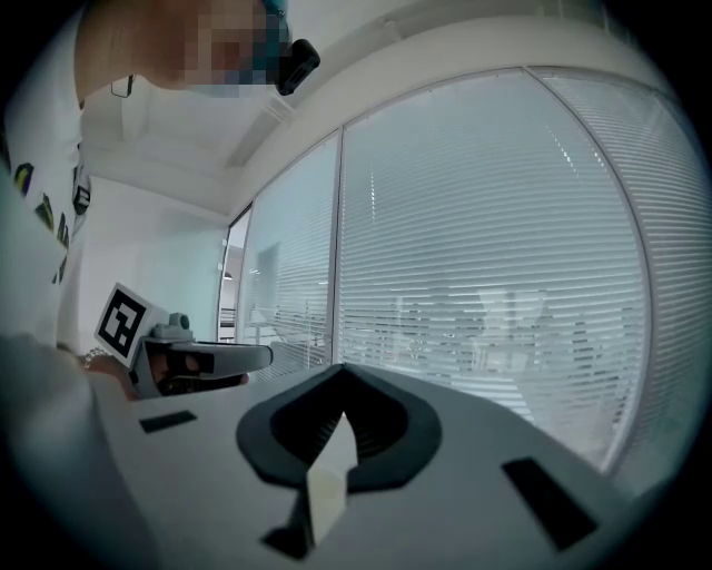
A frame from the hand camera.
Question: i need the depth for the surface at 488,311
1: 0.637m
2: 0.374m
3: 1.086m
Answer: 2

Question: i need the depth for the surface at 491,370
1: 0.171m
2: 0.343m
Answer: 2

Question: i need the depth for the surface at 474,373
1: 0.233m
2: 0.366m
Answer: 2

Question: i need the depth for the surface at 403,204
1: 0.564m
2: 5.291m
3: 2.509m
4: 1.189m
Answer: 1

Question: i need the depth for the surface at 492,396
1: 0.323m
2: 0.620m
Answer: 1

Question: i need the depth for the surface at 394,282
1: 1.393m
2: 0.343m
3: 0.873m
4: 0.547m
Answer: 4

